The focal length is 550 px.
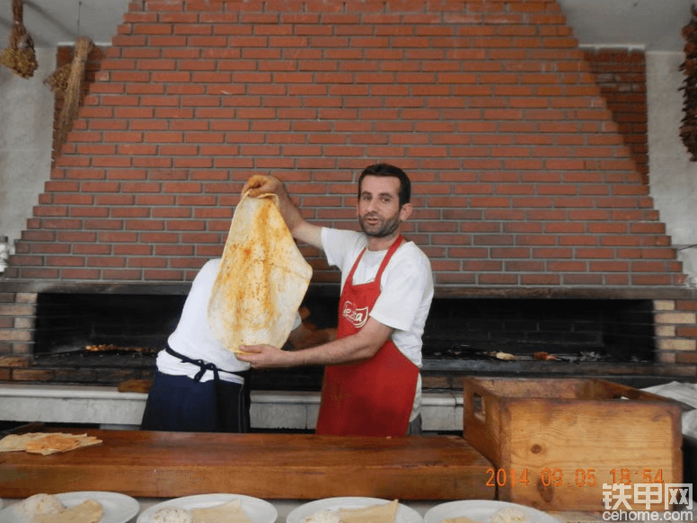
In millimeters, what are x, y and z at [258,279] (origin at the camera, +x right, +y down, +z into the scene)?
(-308, 63, 1871)

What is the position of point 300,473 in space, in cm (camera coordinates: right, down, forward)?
(-10, 42, 109)

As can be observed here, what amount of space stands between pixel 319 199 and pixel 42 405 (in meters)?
1.76

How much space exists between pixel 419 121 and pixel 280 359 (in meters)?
2.01

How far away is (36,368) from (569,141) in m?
3.19

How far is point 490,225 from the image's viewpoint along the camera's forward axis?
122 inches

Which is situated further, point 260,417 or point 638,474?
point 260,417

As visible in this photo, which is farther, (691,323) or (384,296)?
(691,323)

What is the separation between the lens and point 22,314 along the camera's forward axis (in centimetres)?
300

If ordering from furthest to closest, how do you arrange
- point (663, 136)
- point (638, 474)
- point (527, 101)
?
point (663, 136)
point (527, 101)
point (638, 474)

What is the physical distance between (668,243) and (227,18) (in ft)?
9.25

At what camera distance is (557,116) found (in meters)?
3.14

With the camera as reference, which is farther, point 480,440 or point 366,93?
point 366,93

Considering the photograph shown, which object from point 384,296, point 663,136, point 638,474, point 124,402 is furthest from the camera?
point 663,136

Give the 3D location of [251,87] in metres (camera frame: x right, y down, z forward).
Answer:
(-0.57, -1.01, 3.18)

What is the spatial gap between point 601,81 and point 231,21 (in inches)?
102

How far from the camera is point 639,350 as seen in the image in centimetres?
311

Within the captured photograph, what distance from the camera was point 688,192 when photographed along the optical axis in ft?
13.0

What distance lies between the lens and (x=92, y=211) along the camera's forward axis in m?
3.10

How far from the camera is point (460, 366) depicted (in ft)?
9.41

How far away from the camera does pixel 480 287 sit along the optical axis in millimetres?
3019

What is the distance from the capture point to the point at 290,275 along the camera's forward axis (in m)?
1.91

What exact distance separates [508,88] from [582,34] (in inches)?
41.2
